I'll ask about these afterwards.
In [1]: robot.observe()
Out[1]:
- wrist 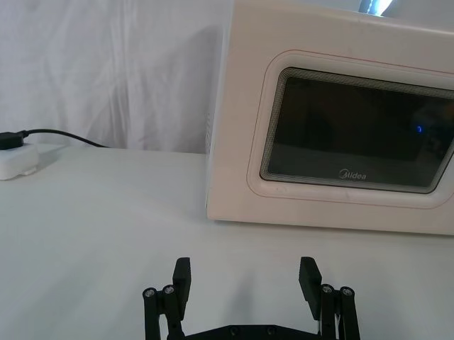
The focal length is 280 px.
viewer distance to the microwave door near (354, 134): 31.2 centimeters.
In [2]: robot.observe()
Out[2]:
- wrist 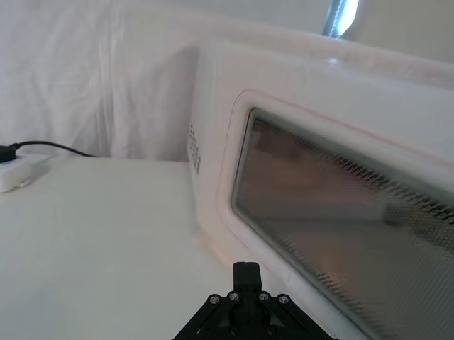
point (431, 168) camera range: 16.3 centimeters.
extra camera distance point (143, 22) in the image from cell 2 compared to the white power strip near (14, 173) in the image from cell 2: 12.0 centimeters.
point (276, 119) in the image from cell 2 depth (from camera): 27.7 centimeters.
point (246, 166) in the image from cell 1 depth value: 31.1 centimeters.
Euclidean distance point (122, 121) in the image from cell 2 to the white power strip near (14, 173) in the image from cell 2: 23.8 centimeters.
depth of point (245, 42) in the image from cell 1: 25.3 centimeters.
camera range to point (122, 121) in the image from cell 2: 60.6 centimeters.
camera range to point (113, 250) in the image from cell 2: 34.9 centimeters.
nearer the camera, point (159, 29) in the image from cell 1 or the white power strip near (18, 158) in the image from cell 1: The white power strip near (18, 158) in the image from cell 1.
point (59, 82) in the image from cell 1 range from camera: 53.0 centimeters.
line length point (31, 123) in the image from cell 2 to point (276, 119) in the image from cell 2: 52.8 centimeters.
